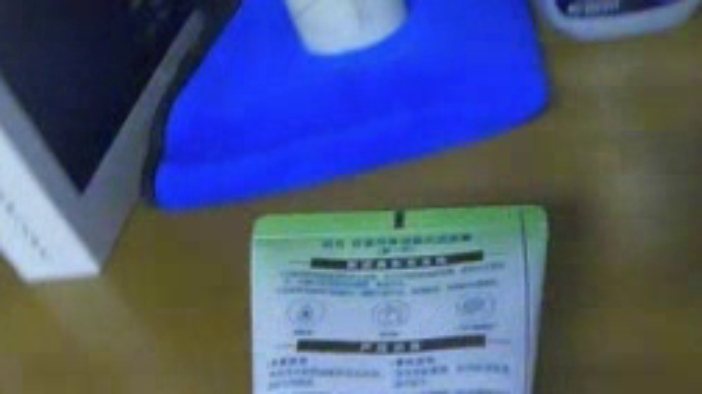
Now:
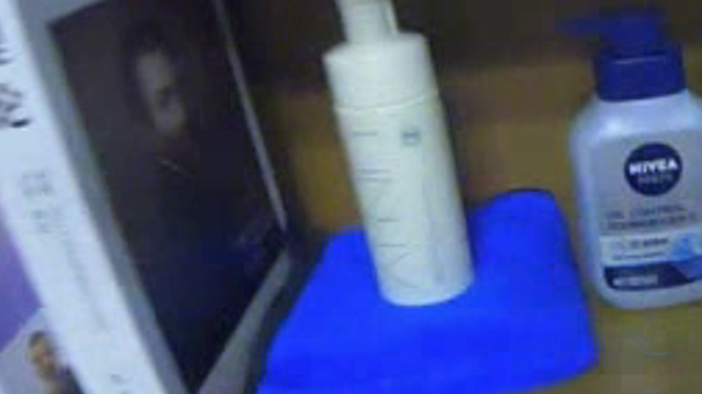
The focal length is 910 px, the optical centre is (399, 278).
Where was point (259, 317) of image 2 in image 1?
[160, 90]
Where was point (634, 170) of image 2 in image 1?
out of view
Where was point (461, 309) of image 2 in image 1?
[390, 53]
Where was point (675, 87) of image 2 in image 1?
out of view
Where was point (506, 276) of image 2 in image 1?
[443, 12]
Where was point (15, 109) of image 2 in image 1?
out of view
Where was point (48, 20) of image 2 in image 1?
out of view
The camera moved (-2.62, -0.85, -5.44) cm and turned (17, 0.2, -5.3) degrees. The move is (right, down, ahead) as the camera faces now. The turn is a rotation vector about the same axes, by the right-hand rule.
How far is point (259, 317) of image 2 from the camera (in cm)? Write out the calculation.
Match in image 1: (160, 90)
Lens distortion: too large to triangulate
Estimated depth ≈ 40.7 cm
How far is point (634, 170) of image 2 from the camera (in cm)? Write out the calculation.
Match in image 1: out of view, so can't triangulate
Estimated depth ≈ 34.5 cm
